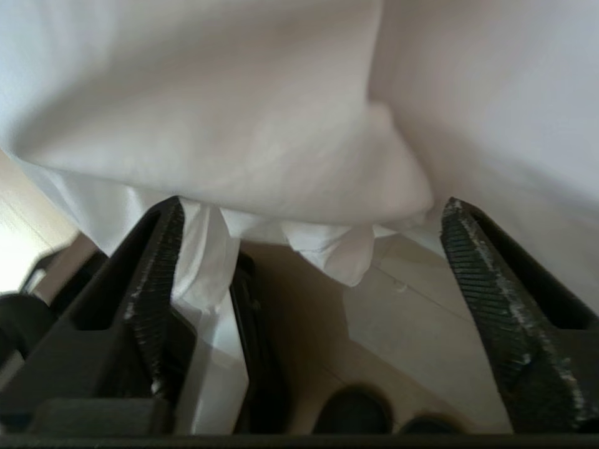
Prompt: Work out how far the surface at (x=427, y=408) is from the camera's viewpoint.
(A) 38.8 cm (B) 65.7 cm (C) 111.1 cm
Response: B

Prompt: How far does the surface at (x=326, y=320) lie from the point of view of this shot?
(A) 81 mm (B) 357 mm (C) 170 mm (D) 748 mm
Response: D

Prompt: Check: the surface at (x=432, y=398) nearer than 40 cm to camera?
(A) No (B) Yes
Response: A

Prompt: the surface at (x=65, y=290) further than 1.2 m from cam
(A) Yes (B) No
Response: B

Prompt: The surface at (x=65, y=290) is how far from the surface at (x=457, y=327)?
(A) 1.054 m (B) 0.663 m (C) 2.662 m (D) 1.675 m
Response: B

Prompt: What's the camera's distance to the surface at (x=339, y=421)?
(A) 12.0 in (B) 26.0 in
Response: B

